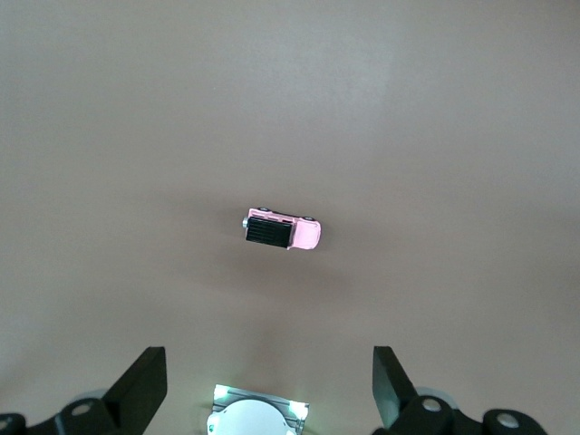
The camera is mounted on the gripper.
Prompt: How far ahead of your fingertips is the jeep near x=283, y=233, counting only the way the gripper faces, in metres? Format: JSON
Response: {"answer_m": 0.413}

